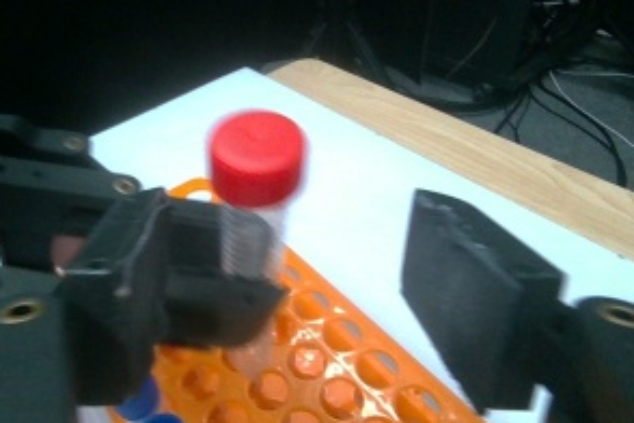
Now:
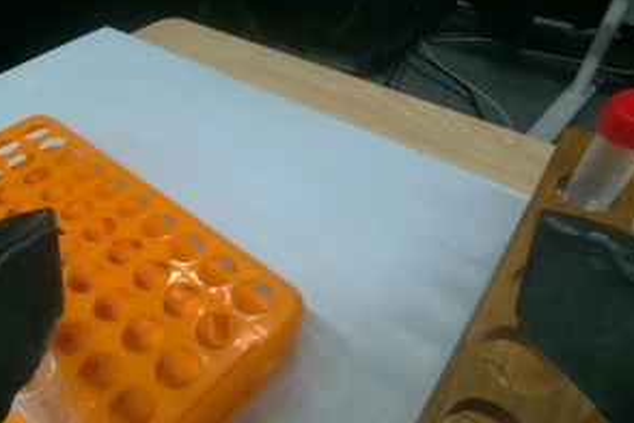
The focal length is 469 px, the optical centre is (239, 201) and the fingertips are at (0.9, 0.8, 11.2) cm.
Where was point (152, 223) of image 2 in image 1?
[333, 329]
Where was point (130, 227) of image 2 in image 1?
[310, 331]
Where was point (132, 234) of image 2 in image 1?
[313, 339]
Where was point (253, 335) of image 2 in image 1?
out of view
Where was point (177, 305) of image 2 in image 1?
out of view
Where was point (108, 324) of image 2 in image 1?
out of view
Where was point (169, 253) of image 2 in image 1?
[357, 374]
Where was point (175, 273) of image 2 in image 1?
[368, 401]
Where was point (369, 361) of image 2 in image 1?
out of view
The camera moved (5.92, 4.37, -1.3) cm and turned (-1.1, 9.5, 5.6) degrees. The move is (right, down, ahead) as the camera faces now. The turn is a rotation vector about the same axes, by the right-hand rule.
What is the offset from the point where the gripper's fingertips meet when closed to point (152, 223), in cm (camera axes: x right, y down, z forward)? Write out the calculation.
Same point in image 1: (333, 329)
Lens distortion: small
Without the rotation = (333, 329) rotated by (1.1, -9.5, -5.6) degrees = (265, 311)
Disparity in x = 265 − 152 = 113 px
Pixels from centre = 265 − 239 = 26 px
Depth = (focal length × move right − pixels from centre × move ahead) / disparity = (469 × 5.92 − 26 × (-1.3)) / 113 = (2776.48 − (-33.8)) / 113 = 2810.28 / 113 = 24.9 cm
Right of the camera = (x − centre x) × depth / focal length = (152 − 239) × 24.9 / 469 = -4.6 cm
Down from the camera = (y − centre y) × depth / focal length = (223 − 201) × 24.9 / 469 = 1.2 cm
From the fingertips = (right, down, depth) − fingertips = (-4.6, 1.2, 24.9) − (0.9, 0.8, 11.2) = (-5.5, 0.4, 13.7) cm
Between the fingers? no
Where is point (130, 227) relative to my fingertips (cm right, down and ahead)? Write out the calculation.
Same point in image 1: (310, 331)
Lens distortion: small
Without the rotation = (310, 331) rotated by (1.1, -9.5, -5.6) degrees = (243, 316)
Disparity in x = 243 − 130 = 113 px
Pixels from centre = 243 − 239 = 4 px
Depth = (focal length × move right − pixels from centre × move ahead) / disparity = (469 × 5.92 − 4 × (-1.3)) / 113 = (2776.48 − (-5.2)) / 113 = 2781.68 / 113 = 24.6 cm
Right of the camera = (x − centre x) × depth / focal length = (130 − 239) × 24.6 / 469 = -5.7 cm
Down from the camera = (y − centre y) × depth / focal length = (227 − 201) × 24.6 / 469 = 1.4 cm
From the fingertips = (right, down, depth) − fingertips = (-5.7, 1.4, 24.6) − (0.9, 0.8, 11.2) = (-6.6, 0.6, 13.4) cm
Between the fingers? no
